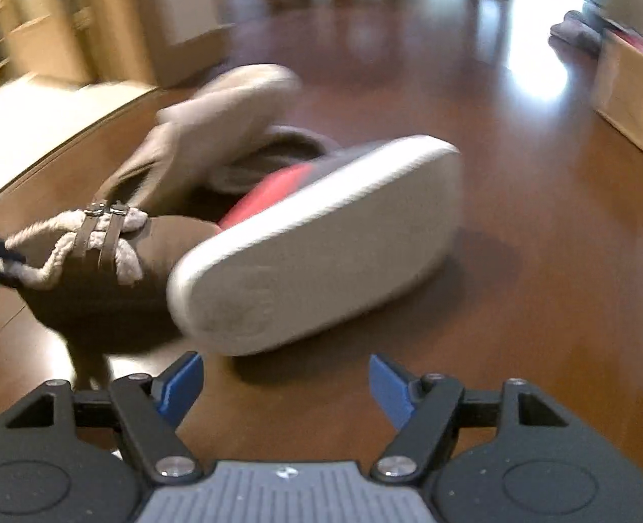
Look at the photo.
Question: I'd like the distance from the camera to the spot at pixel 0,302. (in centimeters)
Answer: about 32.7 cm

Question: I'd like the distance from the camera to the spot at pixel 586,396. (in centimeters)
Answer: about 24.8 cm

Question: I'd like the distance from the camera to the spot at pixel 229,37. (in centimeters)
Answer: about 81.7 cm

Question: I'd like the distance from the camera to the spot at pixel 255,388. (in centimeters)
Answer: about 27.2 cm

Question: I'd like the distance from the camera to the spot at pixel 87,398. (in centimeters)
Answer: about 7.5 cm

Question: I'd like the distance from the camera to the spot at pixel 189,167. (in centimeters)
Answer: about 34.0 cm

